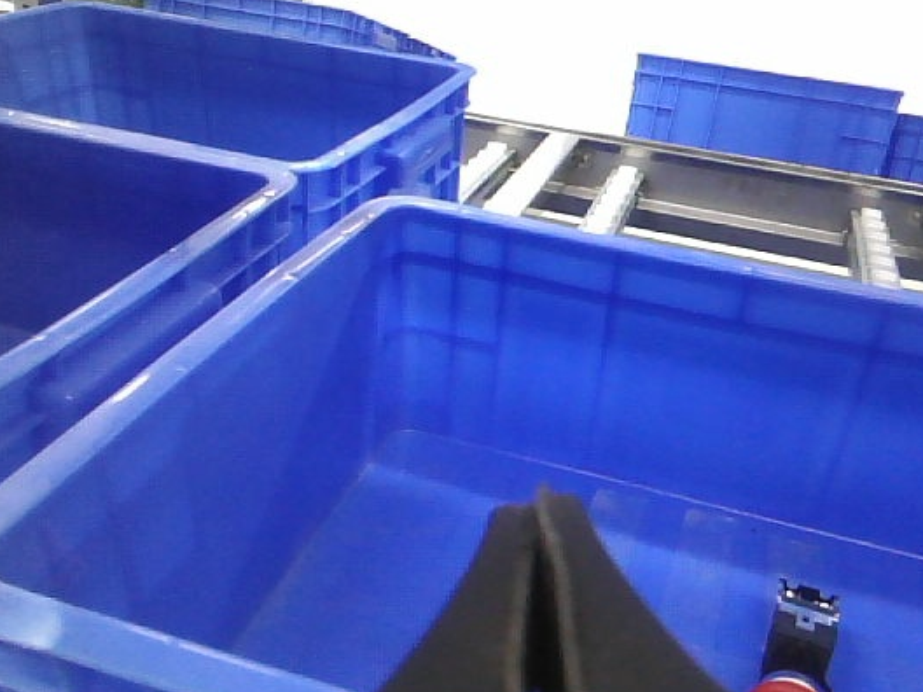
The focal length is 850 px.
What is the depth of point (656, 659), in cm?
7.6
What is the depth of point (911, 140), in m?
1.167
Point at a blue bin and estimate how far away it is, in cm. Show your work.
Pixel: (687, 103)
Endpoints: (634, 94), (890, 134)
Size in pixels = √((890 − 634)² + (134 − 94)²) = 259 px
True size ≈ 31.8 cm
Distance = focal length × true size ÷ size in pixels = 850 × 31.8 ÷ 259 = 104.4 cm
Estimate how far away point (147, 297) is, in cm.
35.8
